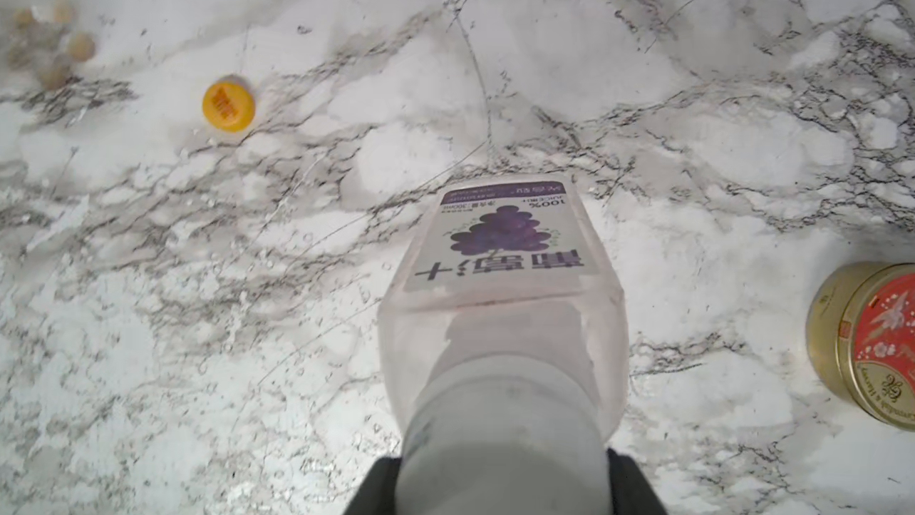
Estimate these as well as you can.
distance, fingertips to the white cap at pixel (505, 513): 2.1 centimeters
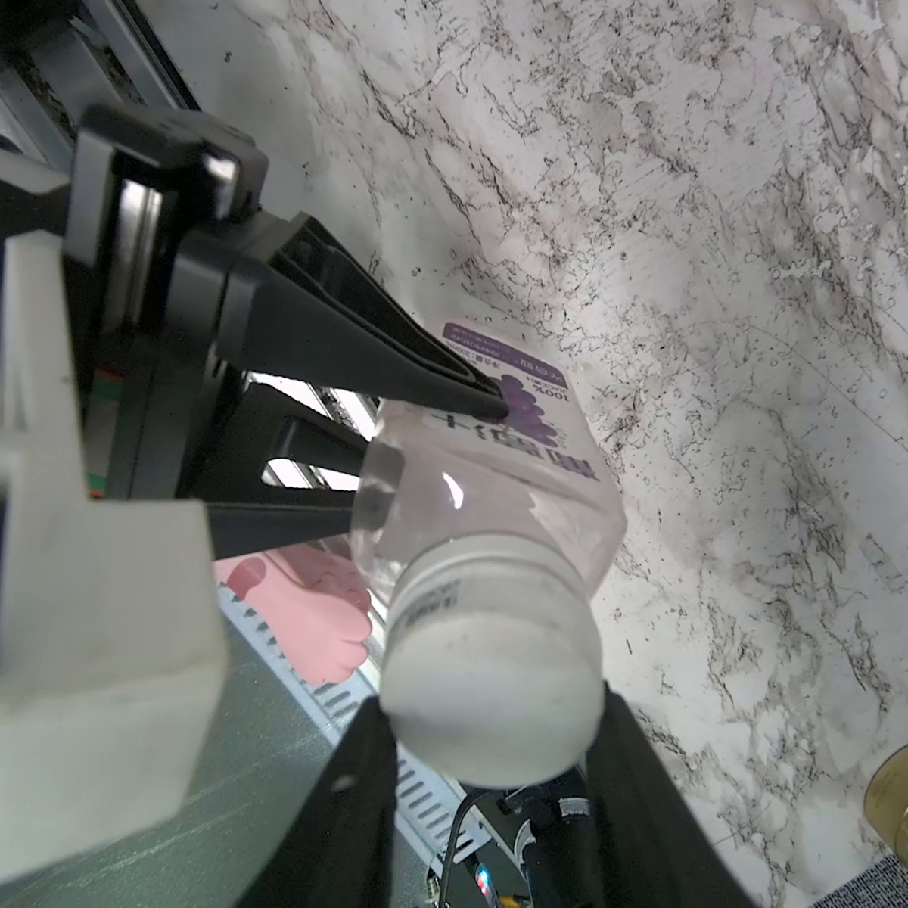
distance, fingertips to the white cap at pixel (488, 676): 2.3 centimeters
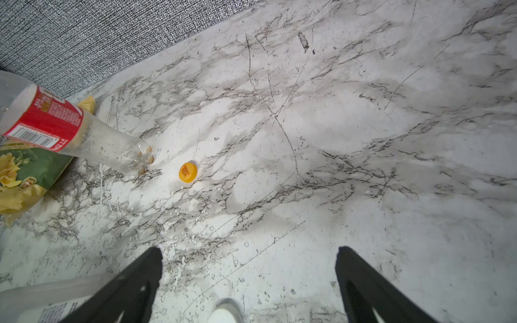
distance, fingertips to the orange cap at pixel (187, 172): 21.0 centimeters
